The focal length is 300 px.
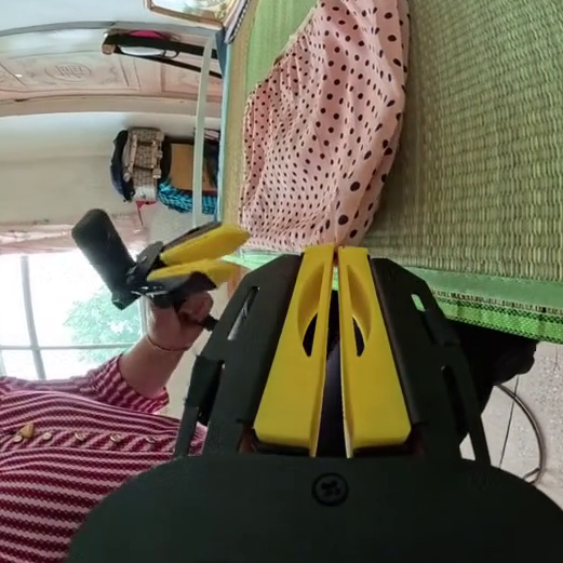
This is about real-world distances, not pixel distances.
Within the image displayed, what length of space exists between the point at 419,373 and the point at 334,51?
1.172 feet

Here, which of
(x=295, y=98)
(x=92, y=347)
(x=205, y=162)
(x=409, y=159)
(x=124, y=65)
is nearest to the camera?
(x=409, y=159)

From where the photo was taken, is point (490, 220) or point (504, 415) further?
point (504, 415)

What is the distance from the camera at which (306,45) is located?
37.7cm

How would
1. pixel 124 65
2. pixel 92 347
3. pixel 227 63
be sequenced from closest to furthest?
pixel 227 63 < pixel 124 65 < pixel 92 347

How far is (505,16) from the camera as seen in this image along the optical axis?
0.113 m

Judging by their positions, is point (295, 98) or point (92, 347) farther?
point (92, 347)

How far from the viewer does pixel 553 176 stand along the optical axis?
0.112m

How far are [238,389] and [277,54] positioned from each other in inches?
26.35

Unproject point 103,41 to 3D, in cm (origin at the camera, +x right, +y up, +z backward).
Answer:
(-93.1, 112.7, -106.3)

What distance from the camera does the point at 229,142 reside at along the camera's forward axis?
3.167 ft

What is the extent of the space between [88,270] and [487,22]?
3.558m

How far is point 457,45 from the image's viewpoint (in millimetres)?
154

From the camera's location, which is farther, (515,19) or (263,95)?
(263,95)

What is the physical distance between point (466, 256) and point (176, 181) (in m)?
2.550

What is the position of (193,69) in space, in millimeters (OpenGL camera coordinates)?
(-476, 1038, -1269)

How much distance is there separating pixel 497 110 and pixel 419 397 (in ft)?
0.601

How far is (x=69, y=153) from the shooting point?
98.77 inches

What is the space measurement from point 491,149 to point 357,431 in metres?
0.183

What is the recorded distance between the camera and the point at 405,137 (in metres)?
0.217

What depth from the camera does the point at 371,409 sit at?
0.215 ft

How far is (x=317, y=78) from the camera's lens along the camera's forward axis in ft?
1.102

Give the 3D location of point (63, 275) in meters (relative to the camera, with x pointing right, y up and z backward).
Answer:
(-2.369, 0.029, -2.847)
